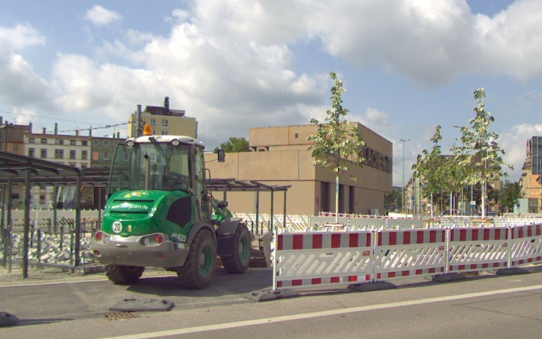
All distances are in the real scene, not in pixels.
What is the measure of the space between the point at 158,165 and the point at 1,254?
6.64 m

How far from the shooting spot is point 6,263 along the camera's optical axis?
11584 millimetres

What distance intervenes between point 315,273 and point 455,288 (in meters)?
2.46

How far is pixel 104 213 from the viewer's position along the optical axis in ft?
27.6

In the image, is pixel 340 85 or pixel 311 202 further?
pixel 311 202

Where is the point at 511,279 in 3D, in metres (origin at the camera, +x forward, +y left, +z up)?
(9.84, -4.77, -2.09)

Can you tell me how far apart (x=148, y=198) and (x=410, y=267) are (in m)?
5.36

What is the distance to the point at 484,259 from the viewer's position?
37.3ft

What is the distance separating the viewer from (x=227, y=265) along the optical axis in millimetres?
10722

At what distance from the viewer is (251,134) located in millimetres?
40961

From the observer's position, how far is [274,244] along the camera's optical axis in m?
8.44

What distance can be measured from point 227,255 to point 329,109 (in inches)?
321

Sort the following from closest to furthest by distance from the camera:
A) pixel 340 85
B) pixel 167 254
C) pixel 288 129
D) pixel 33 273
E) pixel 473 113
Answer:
pixel 167 254 < pixel 33 273 < pixel 340 85 < pixel 473 113 < pixel 288 129

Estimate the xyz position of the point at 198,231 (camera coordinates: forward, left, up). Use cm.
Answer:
(892, 130, -107)

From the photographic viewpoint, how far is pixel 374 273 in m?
9.53

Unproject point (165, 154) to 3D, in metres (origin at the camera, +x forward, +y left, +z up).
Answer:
(9.08, 1.91, 0.26)

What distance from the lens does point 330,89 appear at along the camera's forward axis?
694 inches

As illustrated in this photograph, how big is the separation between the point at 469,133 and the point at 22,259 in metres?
16.4

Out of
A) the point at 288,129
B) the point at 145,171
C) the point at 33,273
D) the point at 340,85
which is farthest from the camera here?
the point at 288,129

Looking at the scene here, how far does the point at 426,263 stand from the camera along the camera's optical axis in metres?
10.4

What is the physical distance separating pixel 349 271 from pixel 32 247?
31.7 ft

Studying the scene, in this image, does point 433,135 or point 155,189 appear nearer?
point 155,189
